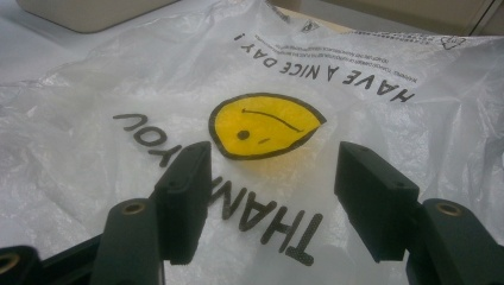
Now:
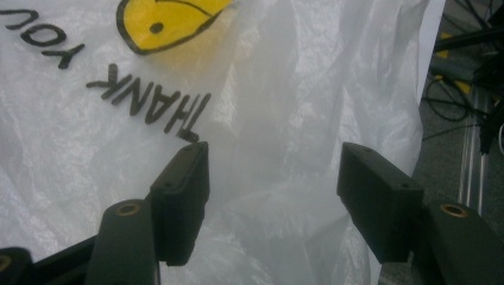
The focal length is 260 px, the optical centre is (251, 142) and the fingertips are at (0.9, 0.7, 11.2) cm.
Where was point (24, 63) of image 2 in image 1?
[134, 160]
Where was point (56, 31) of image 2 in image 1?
[159, 133]
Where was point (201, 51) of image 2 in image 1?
[296, 165]
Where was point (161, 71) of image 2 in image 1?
[254, 179]
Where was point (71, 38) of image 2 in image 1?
[171, 140]
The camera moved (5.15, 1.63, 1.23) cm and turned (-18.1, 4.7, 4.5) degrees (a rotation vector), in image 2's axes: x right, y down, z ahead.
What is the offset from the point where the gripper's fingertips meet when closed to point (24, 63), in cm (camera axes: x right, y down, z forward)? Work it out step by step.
Same point in image 1: (134, 160)
Lens distortion: small
With the camera's turn undone = (134, 160) rotated by (18.1, -4.7, -4.5) degrees = (103, 86)
Disparity in x = 103 - 24 = 79 px
Pixels from centre = 103 - 251 = -148 px
Depth = (focal length · move right - pixels from centre · move ahead) / disparity = (260 · 5.15 - (-148) · 1.23) / 79 = (1339 - (-182.04)) / 79 = 1521.04 / 79 = 19.3 cm
Right of the camera ≈ -17.1 cm
Down from the camera ≈ -5.9 cm
Offset = (right, down, depth) - fingertips = (-17.1, -5.9, 19.3) - (0.9, 0.7, 11.2) = (-18.0, -6.6, 8.1) cm
Is that point where the fingertips would close? no
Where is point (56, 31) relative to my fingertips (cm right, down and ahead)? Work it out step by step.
Same point in image 1: (159, 133)
Lens distortion: small
With the camera's turn undone = (159, 133) rotated by (18.1, -4.7, -4.5) degrees = (124, 54)
Disparity in x = 124 - 56 = 68 px
Pixels from centre = 124 - 251 = -127 px
Depth = (focal length · move right - pixels from centre · move ahead) / disparity = (260 · 5.15 - (-127) · 1.23) / 68 = (1339 - (-156.21)) / 68 = 1495.21 / 68 = 22.0 cm
Right of the camera ≈ -16.7 cm
Down from the camera ≈ -9.6 cm
Offset = (right, down, depth) - fingertips = (-16.7, -9.6, 22.0) - (0.9, 0.7, 11.2) = (-17.6, -10.3, 10.8) cm
Is that point where the fingertips would close? no
